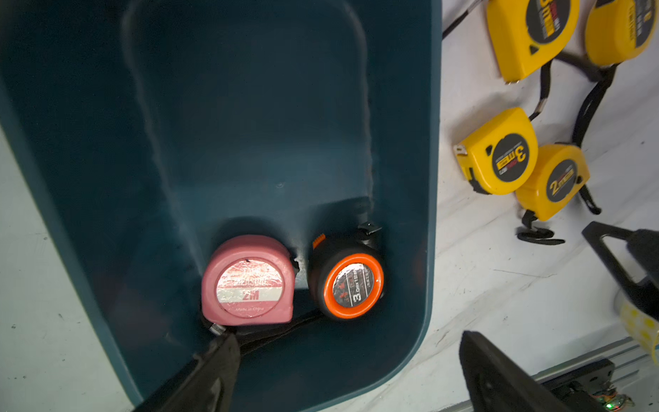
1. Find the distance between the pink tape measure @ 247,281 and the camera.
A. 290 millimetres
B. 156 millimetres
B
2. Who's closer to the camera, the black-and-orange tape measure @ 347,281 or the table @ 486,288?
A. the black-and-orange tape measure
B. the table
A
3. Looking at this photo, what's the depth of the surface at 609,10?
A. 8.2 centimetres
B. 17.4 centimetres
B
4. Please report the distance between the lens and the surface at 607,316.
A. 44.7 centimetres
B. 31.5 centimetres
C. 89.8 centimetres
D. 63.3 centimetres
B
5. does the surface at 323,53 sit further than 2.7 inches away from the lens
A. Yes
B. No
A
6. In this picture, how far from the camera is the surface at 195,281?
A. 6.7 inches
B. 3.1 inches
A
